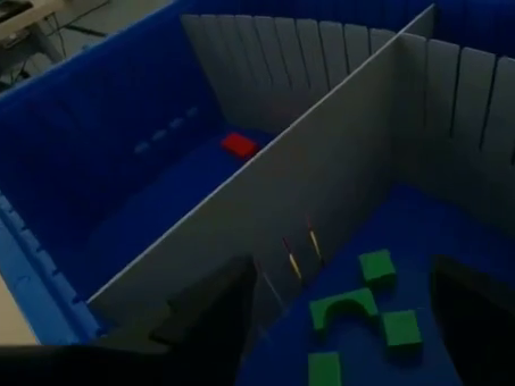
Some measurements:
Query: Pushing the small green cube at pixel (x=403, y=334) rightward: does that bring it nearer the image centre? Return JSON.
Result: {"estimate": "no"}
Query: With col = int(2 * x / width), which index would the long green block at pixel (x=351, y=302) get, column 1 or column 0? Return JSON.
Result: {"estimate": "column 1"}
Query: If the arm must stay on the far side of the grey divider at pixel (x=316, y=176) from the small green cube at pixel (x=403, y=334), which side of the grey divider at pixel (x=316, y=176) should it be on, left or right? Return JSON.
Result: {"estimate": "left"}
